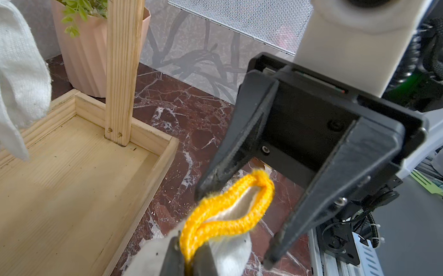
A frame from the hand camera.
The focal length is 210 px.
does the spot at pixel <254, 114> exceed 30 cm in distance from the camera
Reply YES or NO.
NO.
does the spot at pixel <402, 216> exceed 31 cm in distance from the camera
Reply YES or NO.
YES.
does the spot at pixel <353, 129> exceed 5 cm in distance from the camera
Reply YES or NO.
YES.
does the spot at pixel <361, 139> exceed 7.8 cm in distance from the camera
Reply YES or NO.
YES.
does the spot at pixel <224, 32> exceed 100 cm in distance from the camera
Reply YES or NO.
NO.
